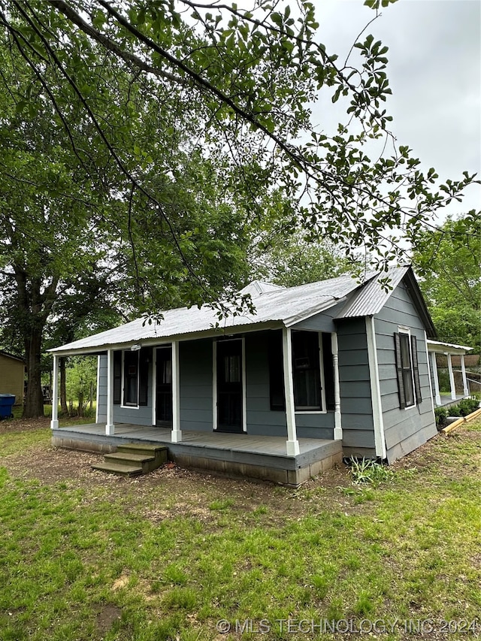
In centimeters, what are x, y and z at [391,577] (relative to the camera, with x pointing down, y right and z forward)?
(200, 117, 292)

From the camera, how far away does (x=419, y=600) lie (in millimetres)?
2643

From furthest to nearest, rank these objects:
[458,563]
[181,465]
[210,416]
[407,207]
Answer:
1. [210,416]
2. [181,465]
3. [458,563]
4. [407,207]

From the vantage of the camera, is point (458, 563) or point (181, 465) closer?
point (458, 563)

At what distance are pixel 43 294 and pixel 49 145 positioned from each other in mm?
8205

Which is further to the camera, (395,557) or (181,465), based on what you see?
(181,465)

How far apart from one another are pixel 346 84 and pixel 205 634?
11.5 feet

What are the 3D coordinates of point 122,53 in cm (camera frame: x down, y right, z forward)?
(-165, -73, 232)

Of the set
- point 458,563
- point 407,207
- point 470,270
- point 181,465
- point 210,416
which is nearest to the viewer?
point 407,207

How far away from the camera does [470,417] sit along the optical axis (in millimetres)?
10664

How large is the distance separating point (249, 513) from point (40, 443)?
24.3ft

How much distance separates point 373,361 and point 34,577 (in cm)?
507

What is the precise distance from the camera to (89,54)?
2617mm

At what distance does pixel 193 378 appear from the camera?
8.15 meters

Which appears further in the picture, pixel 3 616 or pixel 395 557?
pixel 395 557

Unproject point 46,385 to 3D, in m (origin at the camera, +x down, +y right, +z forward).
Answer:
(4.46, -13.19, 25.62)

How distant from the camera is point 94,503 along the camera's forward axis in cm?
493

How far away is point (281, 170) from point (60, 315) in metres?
14.0

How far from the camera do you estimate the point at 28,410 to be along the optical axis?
1458 cm

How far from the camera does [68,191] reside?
3332mm

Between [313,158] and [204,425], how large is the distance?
20.8 feet

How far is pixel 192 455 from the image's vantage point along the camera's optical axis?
6320 mm

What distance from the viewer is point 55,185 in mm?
2869
